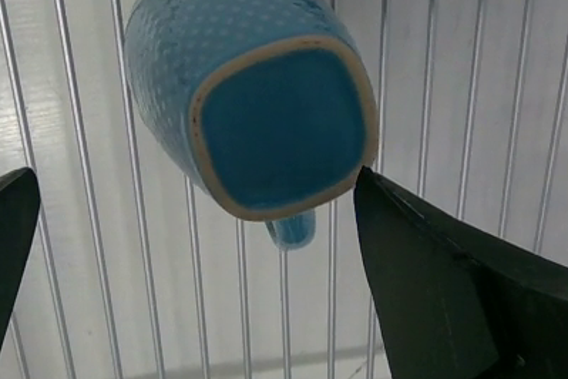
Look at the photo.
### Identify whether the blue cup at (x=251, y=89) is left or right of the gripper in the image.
right

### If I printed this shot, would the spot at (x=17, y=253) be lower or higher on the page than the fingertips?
Lower

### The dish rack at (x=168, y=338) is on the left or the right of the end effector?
left

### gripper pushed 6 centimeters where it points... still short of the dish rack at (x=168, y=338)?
No

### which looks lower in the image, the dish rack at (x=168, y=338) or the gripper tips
The dish rack at (x=168, y=338)

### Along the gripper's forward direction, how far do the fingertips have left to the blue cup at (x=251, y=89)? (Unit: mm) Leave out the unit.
16

